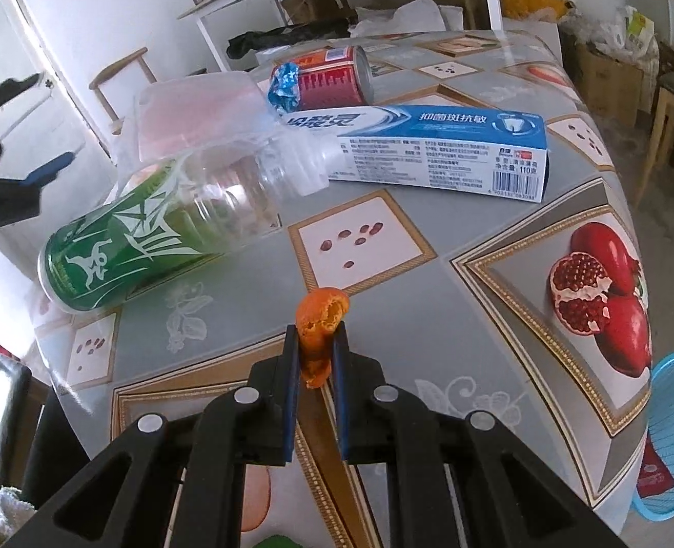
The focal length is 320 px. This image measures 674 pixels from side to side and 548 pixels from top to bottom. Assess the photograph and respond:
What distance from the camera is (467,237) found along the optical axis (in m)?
0.155

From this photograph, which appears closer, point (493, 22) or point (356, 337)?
point (356, 337)

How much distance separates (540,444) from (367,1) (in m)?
2.095

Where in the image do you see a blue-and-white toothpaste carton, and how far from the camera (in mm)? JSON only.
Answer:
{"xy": [438, 144], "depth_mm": 159}

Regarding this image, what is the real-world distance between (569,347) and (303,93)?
0.917ft

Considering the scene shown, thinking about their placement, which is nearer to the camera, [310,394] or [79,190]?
[310,394]

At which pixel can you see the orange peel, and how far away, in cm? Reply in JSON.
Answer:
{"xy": [318, 324], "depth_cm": 11.1}

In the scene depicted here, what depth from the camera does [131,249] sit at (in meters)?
0.161

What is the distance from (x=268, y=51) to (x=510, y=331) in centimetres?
141.5

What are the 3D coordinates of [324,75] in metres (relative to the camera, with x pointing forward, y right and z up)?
(0.241, -0.008, 0.176)

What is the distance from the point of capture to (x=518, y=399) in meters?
0.099

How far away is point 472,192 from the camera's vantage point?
171 mm

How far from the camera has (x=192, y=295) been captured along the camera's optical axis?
7.31 inches

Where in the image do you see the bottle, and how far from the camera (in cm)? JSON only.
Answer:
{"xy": [152, 237], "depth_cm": 16.1}

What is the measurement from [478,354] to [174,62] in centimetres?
196.0

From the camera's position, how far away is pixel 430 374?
11.9cm

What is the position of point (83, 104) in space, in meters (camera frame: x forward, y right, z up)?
(1.092, -1.340, 0.894)

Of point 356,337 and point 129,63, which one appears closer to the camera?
point 356,337

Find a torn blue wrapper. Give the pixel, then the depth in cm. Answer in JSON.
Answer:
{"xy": [285, 86], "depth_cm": 23.6}

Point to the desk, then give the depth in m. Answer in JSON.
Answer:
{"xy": [459, 247], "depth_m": 0.153}

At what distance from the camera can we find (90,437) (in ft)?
0.437

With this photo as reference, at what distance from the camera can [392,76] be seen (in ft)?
1.075
